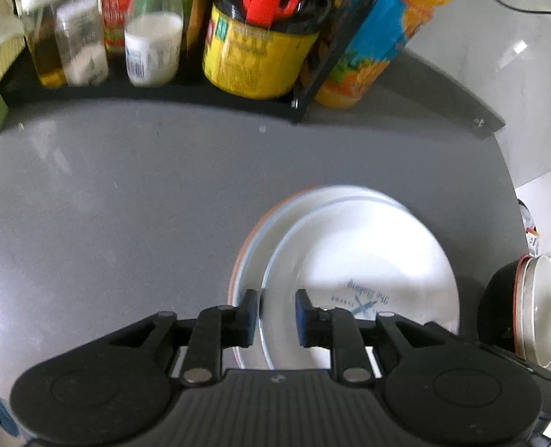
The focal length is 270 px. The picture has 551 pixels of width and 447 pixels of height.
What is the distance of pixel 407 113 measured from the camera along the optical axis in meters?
0.368

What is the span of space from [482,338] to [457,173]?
0.261m

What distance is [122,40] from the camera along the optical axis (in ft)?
0.645

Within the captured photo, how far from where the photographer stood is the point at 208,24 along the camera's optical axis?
20.3cm

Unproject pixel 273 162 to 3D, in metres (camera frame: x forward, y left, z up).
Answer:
(0.256, 0.002, 0.058)

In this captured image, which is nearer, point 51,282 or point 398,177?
point 51,282

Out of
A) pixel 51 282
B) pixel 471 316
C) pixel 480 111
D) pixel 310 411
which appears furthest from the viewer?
pixel 480 111

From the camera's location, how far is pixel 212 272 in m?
0.208

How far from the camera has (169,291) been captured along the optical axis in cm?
19.2

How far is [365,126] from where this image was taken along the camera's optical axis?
319mm

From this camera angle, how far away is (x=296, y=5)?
0.533 feet

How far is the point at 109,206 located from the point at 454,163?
1.579ft

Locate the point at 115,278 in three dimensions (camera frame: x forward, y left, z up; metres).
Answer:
(0.181, 0.124, -0.041)

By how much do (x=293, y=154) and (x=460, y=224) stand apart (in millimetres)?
272

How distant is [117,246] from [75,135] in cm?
12.5

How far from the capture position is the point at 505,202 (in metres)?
0.423

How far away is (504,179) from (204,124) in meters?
0.637

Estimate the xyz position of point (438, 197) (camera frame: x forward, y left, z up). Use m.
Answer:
(0.328, -0.226, 0.037)

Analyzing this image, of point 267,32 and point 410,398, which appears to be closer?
point 410,398

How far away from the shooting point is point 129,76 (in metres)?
0.214

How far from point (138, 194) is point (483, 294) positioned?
0.438m

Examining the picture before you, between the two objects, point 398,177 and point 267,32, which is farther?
point 398,177

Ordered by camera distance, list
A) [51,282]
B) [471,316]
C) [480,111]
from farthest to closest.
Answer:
[480,111], [471,316], [51,282]
